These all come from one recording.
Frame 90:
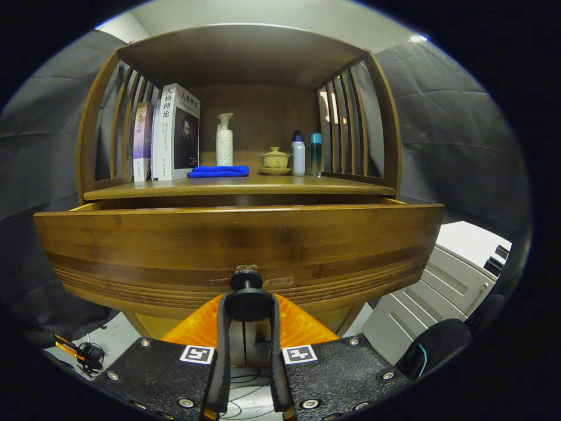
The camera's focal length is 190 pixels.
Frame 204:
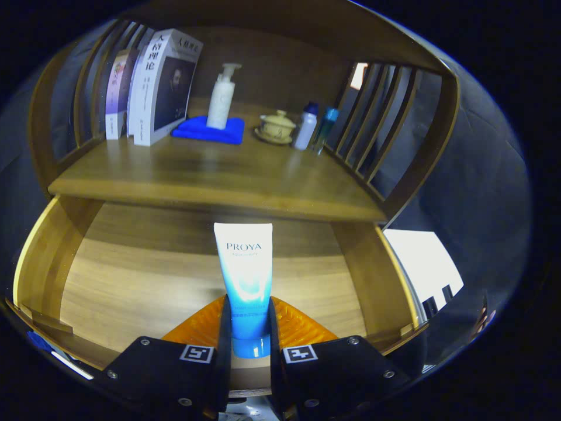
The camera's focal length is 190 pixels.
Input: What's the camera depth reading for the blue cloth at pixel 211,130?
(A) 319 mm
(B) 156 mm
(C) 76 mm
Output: A
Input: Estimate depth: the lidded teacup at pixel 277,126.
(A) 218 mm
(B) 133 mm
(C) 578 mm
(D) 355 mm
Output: D
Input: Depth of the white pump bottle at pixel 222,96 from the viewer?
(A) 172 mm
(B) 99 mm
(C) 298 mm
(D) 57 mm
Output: C
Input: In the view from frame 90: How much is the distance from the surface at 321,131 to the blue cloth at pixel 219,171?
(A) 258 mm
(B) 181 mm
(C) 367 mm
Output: C
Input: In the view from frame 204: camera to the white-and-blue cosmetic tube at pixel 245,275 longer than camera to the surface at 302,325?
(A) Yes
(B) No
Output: A
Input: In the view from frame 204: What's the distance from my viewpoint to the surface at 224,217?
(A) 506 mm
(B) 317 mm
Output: B
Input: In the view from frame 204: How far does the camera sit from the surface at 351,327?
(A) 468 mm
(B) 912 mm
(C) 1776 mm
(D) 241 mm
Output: D
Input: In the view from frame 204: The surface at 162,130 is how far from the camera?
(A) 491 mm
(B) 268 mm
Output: B
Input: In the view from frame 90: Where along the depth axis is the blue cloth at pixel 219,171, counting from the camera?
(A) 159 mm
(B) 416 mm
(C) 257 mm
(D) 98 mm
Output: B
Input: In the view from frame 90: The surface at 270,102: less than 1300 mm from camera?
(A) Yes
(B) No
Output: A
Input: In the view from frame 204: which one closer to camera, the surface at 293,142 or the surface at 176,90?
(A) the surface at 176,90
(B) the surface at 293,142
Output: A
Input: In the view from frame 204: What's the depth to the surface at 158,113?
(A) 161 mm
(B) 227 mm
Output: B
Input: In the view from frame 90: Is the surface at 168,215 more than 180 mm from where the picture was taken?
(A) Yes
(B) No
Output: B
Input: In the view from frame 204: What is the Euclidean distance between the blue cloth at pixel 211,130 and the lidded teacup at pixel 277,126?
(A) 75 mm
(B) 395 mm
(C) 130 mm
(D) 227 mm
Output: C
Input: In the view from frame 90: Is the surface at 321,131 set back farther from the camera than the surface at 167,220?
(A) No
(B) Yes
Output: B
